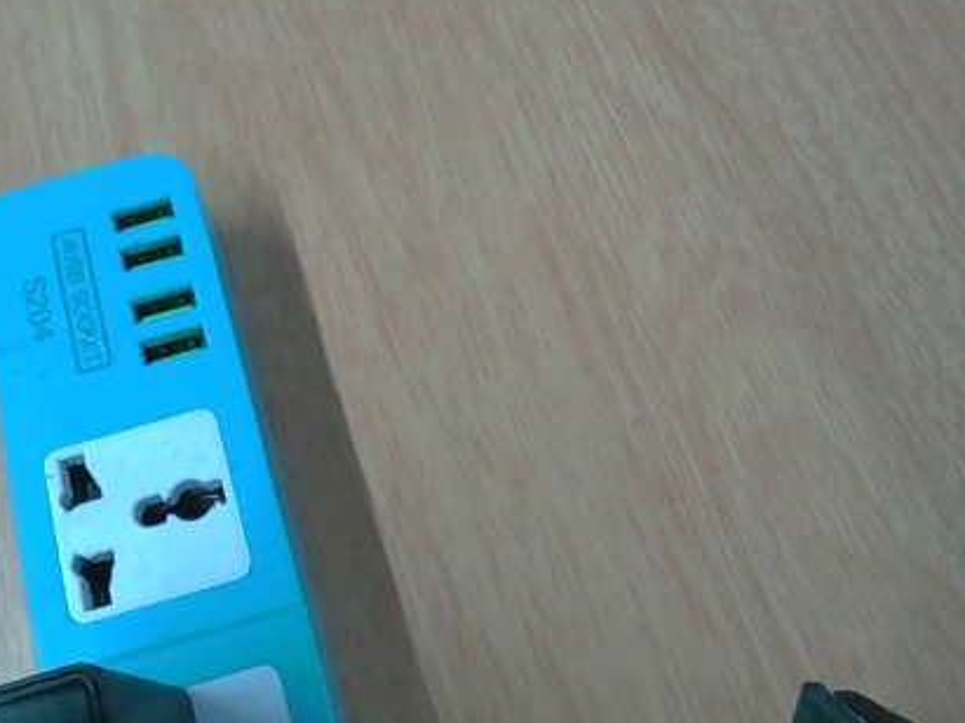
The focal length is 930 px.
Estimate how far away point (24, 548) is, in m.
0.169
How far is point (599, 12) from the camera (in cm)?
24.3
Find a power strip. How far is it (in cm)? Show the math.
Pixel: (163, 576)
Edge pixels: (29, 607), (293, 550)
Size in the image = √((293 − 29)² + (607 − 550)²) = 270 px
Real size ≈ 4.9 cm
Depth = focal length × real size ÷ size in the image = 930 × 4.9 ÷ 270 = 16.9 cm
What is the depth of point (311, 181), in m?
0.229
